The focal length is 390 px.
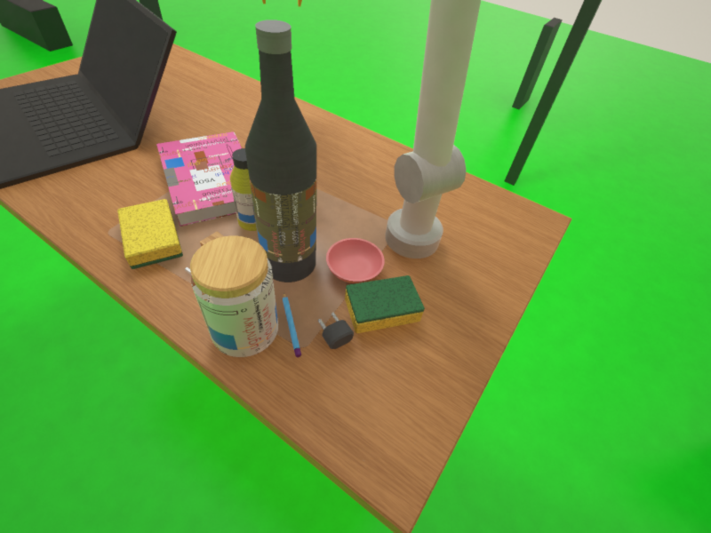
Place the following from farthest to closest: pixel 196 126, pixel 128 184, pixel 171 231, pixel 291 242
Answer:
pixel 196 126 > pixel 128 184 > pixel 171 231 > pixel 291 242

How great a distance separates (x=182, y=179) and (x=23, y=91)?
47.1 cm

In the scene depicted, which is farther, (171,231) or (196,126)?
(196,126)

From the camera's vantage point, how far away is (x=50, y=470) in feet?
3.308

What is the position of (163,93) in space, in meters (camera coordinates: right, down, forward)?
(-0.415, -0.373, 0.850)

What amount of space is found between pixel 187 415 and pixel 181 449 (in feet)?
0.308

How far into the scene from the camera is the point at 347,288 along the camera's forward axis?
1.644 feet

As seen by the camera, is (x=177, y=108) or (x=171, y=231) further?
(x=177, y=108)

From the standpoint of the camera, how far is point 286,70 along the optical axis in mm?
354

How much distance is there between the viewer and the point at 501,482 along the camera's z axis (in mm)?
1075

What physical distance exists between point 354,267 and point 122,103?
1.818ft

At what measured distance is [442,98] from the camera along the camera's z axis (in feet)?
1.408

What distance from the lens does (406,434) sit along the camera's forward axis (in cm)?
41.5

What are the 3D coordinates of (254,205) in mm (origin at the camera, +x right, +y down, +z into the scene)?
(-118, -71, 459)

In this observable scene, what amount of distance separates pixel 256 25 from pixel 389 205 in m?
0.372

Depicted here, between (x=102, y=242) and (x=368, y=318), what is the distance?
394 millimetres

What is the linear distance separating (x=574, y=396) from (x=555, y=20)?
84.77 inches

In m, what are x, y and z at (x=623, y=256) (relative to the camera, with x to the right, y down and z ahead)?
(1.169, -0.045, 1.718)

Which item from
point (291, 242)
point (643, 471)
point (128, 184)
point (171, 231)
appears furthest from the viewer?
point (643, 471)

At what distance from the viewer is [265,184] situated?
1.366 ft

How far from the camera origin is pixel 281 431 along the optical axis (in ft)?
1.340

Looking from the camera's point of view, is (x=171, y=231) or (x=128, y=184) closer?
(x=171, y=231)

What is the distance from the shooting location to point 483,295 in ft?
1.802
